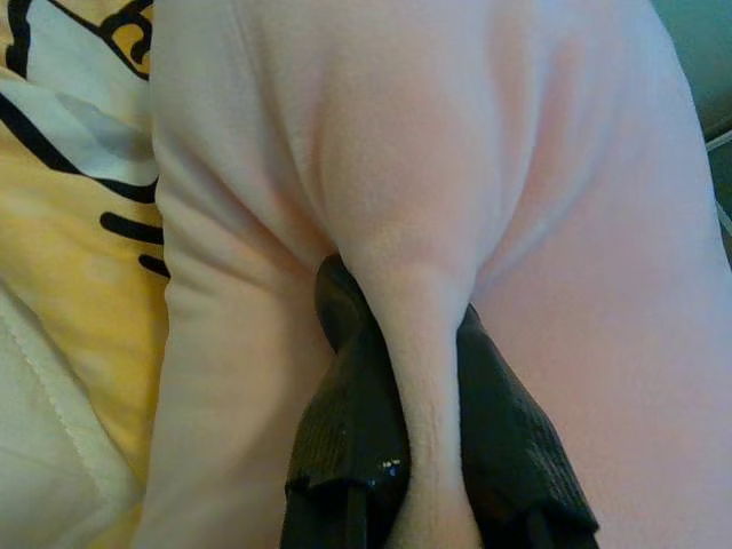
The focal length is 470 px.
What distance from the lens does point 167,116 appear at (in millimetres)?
110

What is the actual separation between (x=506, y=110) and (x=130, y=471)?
0.459 feet

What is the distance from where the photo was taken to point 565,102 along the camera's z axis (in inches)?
4.08

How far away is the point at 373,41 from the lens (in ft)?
0.273

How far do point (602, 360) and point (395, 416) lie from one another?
65 mm

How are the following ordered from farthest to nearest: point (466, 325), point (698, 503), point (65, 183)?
point (65, 183) → point (698, 503) → point (466, 325)

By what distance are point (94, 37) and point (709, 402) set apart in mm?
217

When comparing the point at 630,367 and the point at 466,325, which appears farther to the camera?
the point at 630,367

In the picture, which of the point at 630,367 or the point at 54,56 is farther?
the point at 54,56

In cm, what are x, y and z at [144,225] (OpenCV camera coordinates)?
(-7.1, -1.6, 14.7)

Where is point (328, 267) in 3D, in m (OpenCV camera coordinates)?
(-0.008, -0.002, 0.089)

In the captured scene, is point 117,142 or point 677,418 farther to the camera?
point 117,142

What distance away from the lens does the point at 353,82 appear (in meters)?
0.083

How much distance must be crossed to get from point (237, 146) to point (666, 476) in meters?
0.112

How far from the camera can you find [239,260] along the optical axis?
11.3 cm

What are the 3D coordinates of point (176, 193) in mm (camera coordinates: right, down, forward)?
(-48, -20, 116)

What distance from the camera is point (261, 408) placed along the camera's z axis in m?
0.102

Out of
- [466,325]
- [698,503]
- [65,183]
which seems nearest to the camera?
[466,325]

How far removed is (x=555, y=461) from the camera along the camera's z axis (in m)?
0.059

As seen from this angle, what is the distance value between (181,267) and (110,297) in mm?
33

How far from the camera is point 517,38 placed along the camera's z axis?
0.310 ft

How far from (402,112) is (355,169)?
0.042ft

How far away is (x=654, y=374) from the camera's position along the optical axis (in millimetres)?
105
